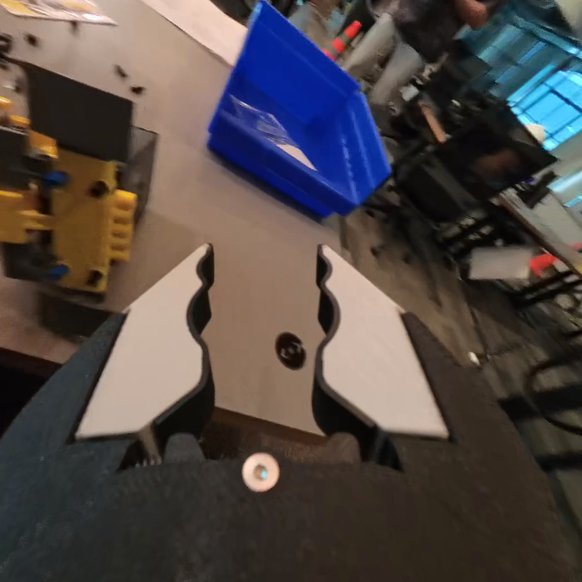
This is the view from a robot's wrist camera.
### Estimate the distance between the camera and the spot at pixel (569, 17). Use millimetres.
4933mm

### how far between the spot at pixel (81, 151) and the spot at pixel (144, 422)
Use millimetres.
114mm

### What is the depth value of the spot at pixel (341, 195)? Use millimetres.
376mm

### From where this photo was taken, how far away is the spot at pixel (81, 151)? Use millimetres.
116mm

